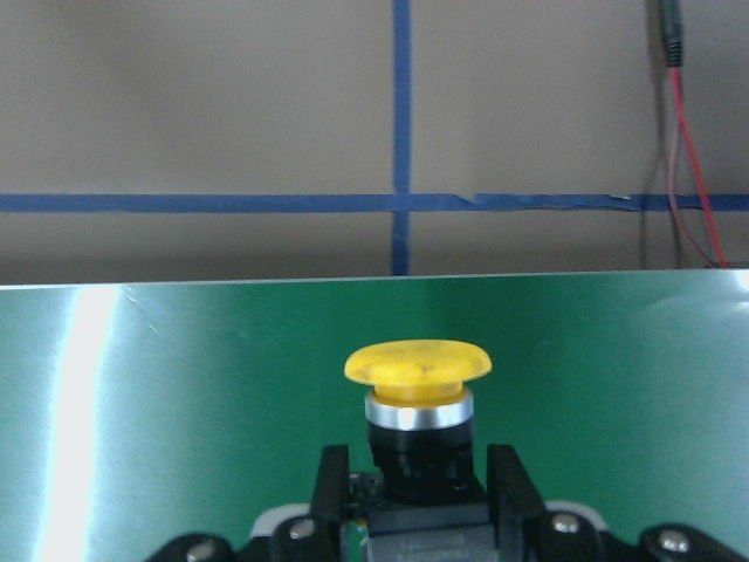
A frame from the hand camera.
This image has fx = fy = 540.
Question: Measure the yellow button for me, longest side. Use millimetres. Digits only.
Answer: 41

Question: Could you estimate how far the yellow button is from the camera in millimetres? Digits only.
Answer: 147

